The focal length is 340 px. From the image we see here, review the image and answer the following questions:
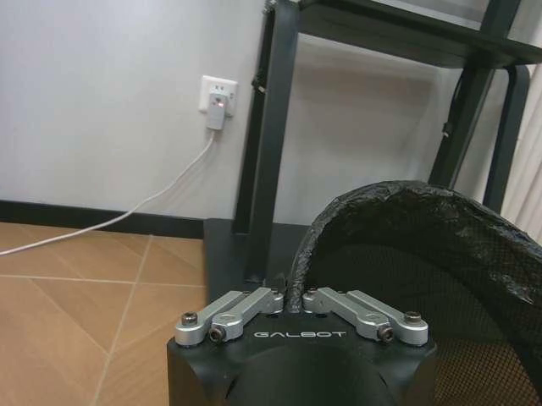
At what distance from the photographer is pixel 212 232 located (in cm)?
79.3

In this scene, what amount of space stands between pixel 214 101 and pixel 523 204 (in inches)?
34.27

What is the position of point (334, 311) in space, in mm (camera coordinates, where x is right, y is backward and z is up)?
(30, -157, -50)

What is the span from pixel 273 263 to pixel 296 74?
46.9 cm

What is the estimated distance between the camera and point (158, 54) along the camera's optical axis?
763mm

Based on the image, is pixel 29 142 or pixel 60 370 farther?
pixel 29 142

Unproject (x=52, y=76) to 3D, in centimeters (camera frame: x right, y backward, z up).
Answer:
(-48.9, -74.4, 29.3)

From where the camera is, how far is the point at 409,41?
63.9 centimetres

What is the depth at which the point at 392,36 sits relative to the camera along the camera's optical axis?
0.63 m

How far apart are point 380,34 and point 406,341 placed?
25.33 inches

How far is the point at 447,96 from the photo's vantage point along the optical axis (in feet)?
3.01

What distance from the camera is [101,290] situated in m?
0.66

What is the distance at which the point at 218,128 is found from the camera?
2.653 feet

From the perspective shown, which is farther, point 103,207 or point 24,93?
point 103,207

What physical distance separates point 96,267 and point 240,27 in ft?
2.08

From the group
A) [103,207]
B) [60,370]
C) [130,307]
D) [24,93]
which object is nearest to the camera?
[60,370]

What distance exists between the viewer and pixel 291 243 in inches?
32.47
